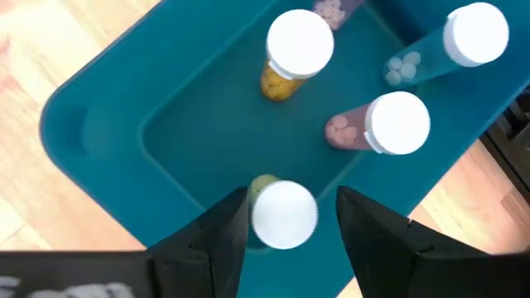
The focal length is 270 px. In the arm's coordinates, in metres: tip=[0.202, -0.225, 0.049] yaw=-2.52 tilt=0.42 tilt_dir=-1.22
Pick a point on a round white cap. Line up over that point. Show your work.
Round white cap: at (475, 29)
Spot straight below the gripper: (292, 195)
Offset right in the image ≈ 0.080 m
Offset up in the image ≈ 0.071 m
Image right, in the arm's axes = (cos(yaw), sin(yaw)) = (cos(-2.52), sin(-2.52)) = (-0.813, -0.582)
Image up, in the arm's axes = (-sin(yaw), cos(yaw)) = (0.582, -0.813)
Move = offset right · image right + offset up · image up = 0.080 · (-0.813, -0.582) + 0.071 · (0.582, -0.813) = (-0.024, -0.104) m
Target = tip + move = (0.202, -0.225) + (-0.024, -0.104) = (0.178, -0.329) m
Length of the move = √((-0.024)² + (-0.104)²) = 0.107 m
Lined up before the move (within 0.02 m)? 0.107 ≥ 0.02, so no
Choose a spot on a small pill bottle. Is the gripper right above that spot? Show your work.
Small pill bottle: at (301, 36)
Spot straight below the gripper: (292, 195)
Offset right in the image ≈ 0.002 m
Offset up in the image ≈ 0.063 m
Image right, in the arm's axes = (cos(yaw), sin(yaw)) = (cos(-2.52), sin(-2.52)) = (-0.813, -0.582)
Image up, in the arm's axes = (-sin(yaw), cos(yaw)) = (0.582, -0.813)
Move = offset right · image right + offset up · image up = 0.002 · (-0.813, -0.582) + 0.063 · (0.582, -0.813) = (0.035, -0.052) m
Target = tip + move = (0.202, -0.225) + (0.035, -0.052) = (0.237, -0.277) m
Length of the move = √(0.035² + (-0.052)²) = 0.063 m
Lined up (within 0.02 m)? 0.063 ≥ 0.02, so no
